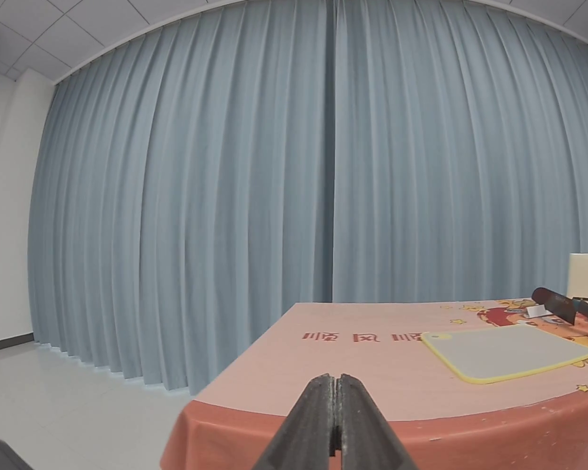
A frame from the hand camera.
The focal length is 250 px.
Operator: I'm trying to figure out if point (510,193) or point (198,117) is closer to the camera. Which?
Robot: point (510,193)
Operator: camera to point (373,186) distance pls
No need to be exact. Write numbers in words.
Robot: four feet
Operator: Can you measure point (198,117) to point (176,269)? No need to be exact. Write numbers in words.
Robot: three feet
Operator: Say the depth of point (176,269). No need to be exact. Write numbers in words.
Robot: five feet
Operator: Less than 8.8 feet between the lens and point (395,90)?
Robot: yes
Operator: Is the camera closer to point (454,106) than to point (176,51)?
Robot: yes
